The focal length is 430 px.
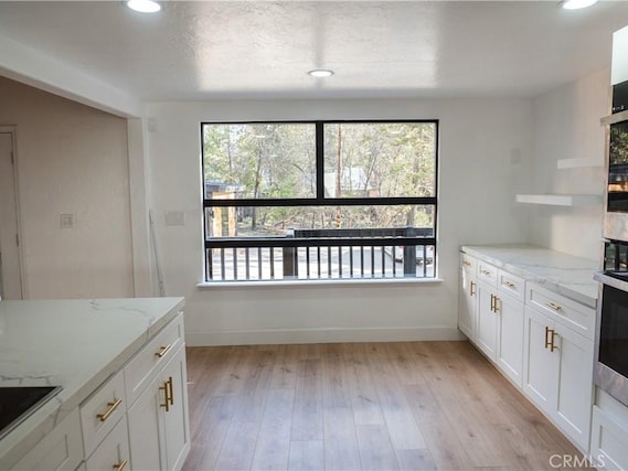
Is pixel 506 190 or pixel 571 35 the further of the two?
pixel 506 190

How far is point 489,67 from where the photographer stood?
2.81 metres

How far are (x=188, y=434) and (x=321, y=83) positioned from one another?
2503 millimetres

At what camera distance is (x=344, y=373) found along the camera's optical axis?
338 cm

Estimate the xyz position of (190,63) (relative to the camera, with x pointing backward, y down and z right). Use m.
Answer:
(-2.65, -1.07, -0.77)

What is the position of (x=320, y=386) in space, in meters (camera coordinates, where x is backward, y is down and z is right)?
(-3.16, 1.12, 0.05)

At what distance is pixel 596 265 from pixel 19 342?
10.7ft

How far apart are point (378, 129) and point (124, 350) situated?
123 inches

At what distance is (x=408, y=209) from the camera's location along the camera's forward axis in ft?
13.3

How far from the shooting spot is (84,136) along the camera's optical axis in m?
3.83

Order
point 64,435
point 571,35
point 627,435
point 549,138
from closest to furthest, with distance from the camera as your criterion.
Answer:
1. point 64,435
2. point 627,435
3. point 571,35
4. point 549,138

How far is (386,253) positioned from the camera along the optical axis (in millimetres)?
4111

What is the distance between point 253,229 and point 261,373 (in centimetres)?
133

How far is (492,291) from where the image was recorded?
3.28 metres

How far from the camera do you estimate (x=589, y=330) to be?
2.09 metres

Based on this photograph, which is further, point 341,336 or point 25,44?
point 341,336

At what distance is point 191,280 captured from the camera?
13.2ft

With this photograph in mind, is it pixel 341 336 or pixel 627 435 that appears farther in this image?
pixel 341 336

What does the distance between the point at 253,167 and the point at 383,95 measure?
1345 mm

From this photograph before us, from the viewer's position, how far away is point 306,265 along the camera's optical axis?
4126 mm

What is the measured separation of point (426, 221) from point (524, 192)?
3.06 feet

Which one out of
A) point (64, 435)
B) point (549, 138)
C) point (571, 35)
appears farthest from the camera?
point (549, 138)

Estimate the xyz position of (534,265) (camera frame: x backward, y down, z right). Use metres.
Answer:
(-2.90, 0.20, 1.51)
